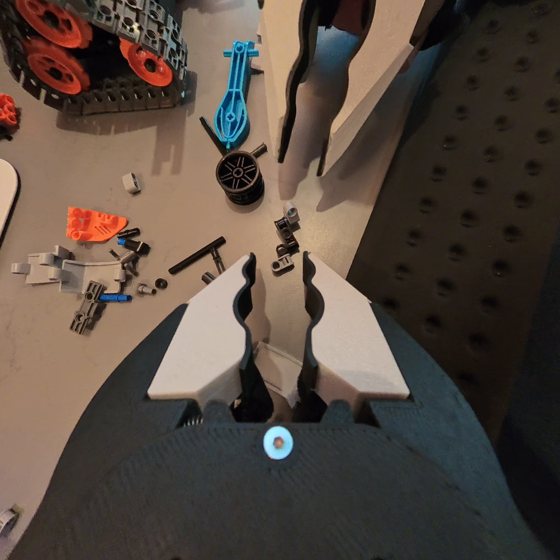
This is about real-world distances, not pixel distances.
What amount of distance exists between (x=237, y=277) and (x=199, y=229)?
0.09 meters

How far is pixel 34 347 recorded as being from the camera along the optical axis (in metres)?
0.18

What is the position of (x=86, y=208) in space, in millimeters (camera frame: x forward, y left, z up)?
(191, 158, 58)

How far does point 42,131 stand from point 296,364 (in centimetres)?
29.6

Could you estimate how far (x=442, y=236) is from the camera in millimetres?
135

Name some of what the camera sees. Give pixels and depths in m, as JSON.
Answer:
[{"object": "smooth grey desk", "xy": [181, 206], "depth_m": 0.182}, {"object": "spoked black wheel", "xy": [240, 177], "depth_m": 0.160}, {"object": "small grey pin connector", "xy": [282, 262], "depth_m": 0.163}, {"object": "studded black mat", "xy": [469, 197], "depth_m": 0.137}]

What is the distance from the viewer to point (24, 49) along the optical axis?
16.8cm

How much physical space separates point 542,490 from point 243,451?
0.17 meters

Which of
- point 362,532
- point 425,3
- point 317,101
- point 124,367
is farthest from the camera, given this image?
point 317,101

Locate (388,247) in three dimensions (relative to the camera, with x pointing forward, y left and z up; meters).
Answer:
(0.139, -0.064, 0.019)

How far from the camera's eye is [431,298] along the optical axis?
13.1cm

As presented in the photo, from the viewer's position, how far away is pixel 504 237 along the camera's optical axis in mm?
132

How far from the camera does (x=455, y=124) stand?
5.70 inches

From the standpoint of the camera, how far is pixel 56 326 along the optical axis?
7.00 inches

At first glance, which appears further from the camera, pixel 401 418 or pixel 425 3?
pixel 425 3

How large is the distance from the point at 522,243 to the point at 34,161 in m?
0.37

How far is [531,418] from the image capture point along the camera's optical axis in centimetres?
12.4

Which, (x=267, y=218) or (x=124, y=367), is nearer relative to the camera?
(x=124, y=367)
